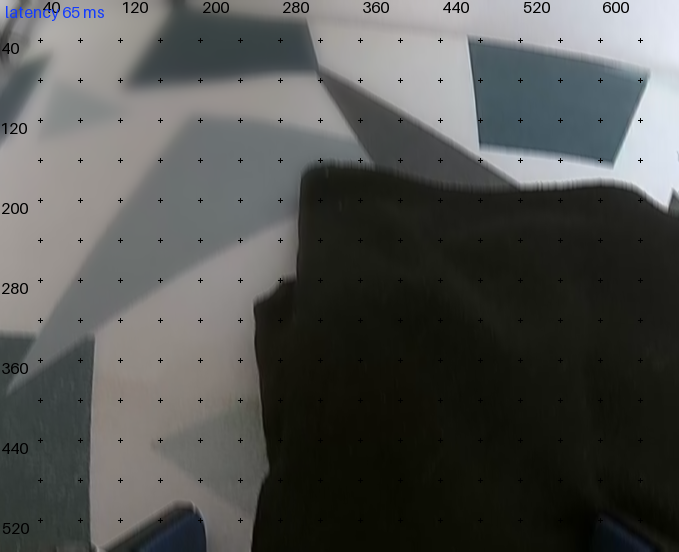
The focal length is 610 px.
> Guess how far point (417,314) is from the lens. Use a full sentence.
Point (417,314) appears at a camera distance of 172 mm.
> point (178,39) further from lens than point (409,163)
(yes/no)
yes
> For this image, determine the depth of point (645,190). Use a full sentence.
In camera coordinates, point (645,190) has a depth of 246 mm.
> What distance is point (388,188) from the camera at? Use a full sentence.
Measured from the camera, point (388,188) is 227 mm away.
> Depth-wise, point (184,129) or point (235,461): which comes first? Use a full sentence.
Of point (184,129) and point (235,461), the shallower in depth is point (235,461).
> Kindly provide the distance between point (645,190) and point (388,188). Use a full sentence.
The real-world distance between point (645,190) and point (388,188) is approximately 117 mm.
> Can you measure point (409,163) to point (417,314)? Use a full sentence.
The distance separating point (409,163) and point (417,314) is roughly 102 mm.
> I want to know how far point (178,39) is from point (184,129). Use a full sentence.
The Euclidean distance from point (178,39) to point (184,129) measures 91 mm.
